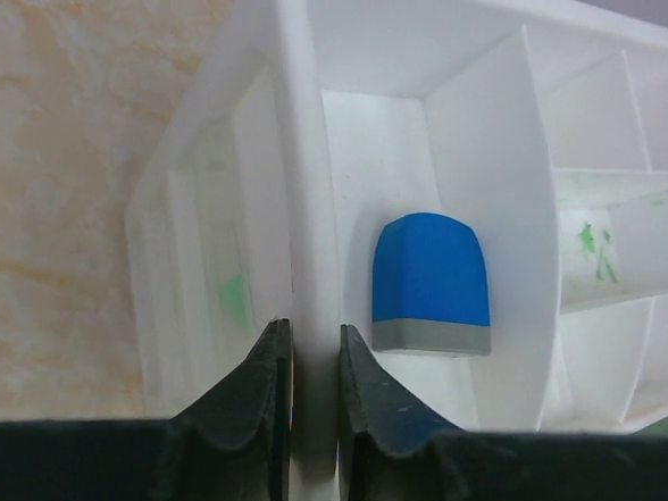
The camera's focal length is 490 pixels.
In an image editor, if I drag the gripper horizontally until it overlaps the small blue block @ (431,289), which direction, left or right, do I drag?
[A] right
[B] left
A
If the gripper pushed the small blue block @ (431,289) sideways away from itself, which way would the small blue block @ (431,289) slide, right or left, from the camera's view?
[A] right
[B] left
A
